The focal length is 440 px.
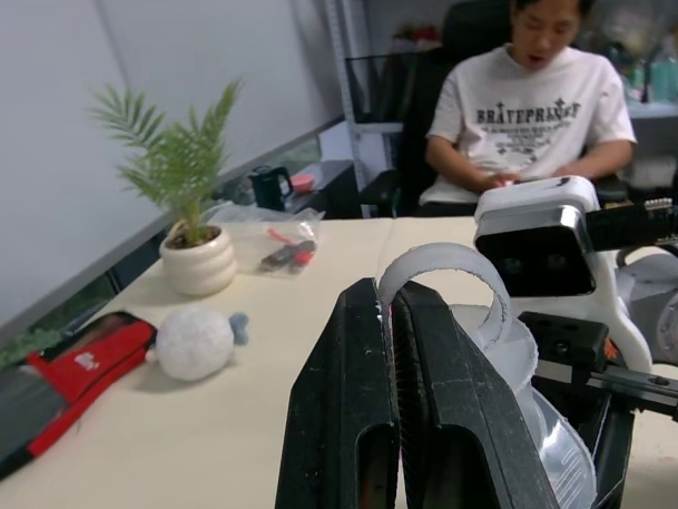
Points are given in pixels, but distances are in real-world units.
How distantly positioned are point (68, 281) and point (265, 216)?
374 mm

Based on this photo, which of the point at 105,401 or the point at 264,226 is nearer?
the point at 105,401

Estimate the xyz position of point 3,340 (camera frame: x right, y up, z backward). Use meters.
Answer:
(-0.509, -0.131, -0.664)

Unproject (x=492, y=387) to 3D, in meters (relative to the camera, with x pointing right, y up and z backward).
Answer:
(0.023, -0.020, -0.066)

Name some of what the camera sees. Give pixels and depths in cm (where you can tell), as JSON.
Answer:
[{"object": "person", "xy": [531, 104], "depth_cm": 110.0}, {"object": "plunger", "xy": [442, 279]}]

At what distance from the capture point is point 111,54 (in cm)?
87.3

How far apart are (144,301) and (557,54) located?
1040 millimetres

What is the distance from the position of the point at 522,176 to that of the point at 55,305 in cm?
106.4

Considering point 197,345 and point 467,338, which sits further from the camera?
point 197,345

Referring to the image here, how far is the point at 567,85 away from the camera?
3.510ft

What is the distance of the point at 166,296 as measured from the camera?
61.3cm

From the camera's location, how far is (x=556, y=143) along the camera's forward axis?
1100mm

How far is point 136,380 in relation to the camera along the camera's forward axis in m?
0.471

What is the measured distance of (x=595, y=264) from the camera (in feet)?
0.574

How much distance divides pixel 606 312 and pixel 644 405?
0.134ft

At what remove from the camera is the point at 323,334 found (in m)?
0.080

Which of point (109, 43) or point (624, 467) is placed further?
point (109, 43)

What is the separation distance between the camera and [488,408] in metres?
0.063
